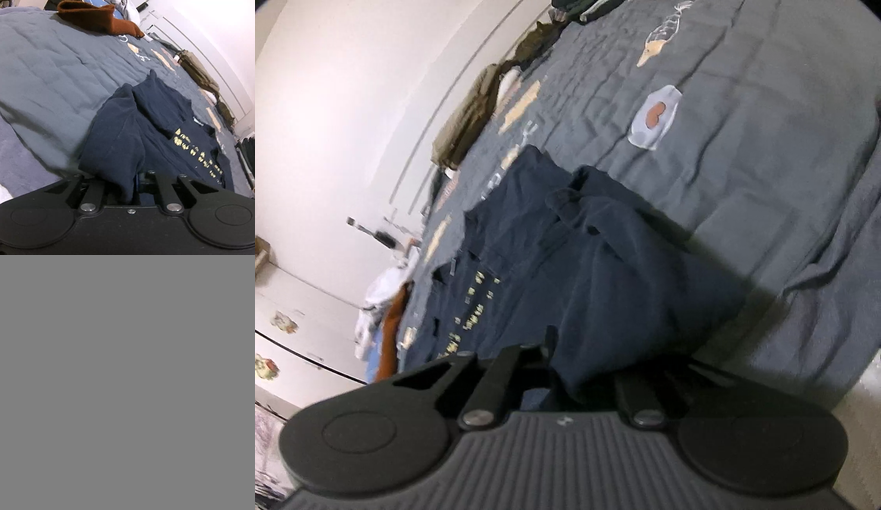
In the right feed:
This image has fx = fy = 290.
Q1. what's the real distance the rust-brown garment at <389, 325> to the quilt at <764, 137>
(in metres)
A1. 0.968

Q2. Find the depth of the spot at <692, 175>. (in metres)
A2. 0.161

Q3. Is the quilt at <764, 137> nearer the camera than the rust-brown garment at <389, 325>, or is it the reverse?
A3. quilt

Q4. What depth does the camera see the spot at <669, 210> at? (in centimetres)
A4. 16.9

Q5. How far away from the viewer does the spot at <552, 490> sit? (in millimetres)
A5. 37

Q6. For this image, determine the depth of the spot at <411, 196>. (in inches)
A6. 68.1

